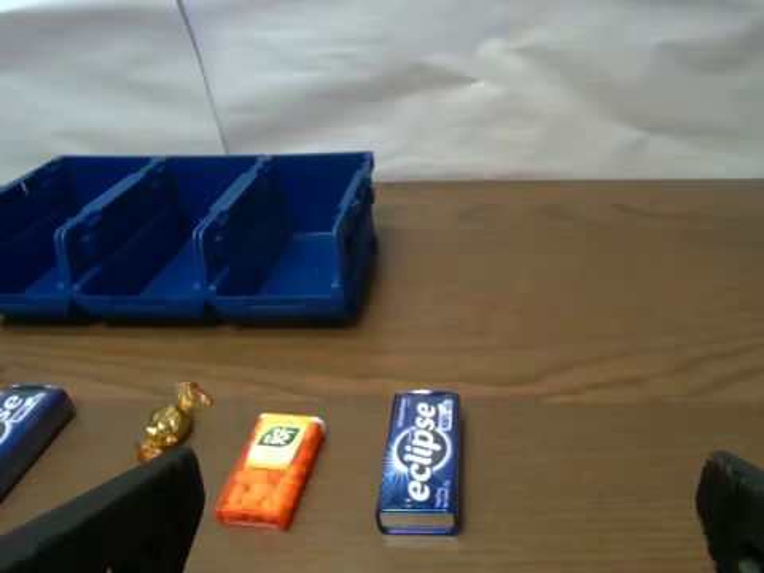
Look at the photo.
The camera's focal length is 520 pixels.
[request] In this wrist-camera shot, is the orange pack @ (261,492) to the right or the left of the blue pack @ (417,502)? Answer in JSON.
[reply] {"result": "left"}
[request] The blue pack @ (417,502) stays where it is. Does the gold candy need to be moved left or right to reach it? Answer in JSON.
[reply] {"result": "right"}
[request] Would you say the blue pack @ (417,502) is narrower than 2.3 centimetres? Answer in JSON.
[reply] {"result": false}
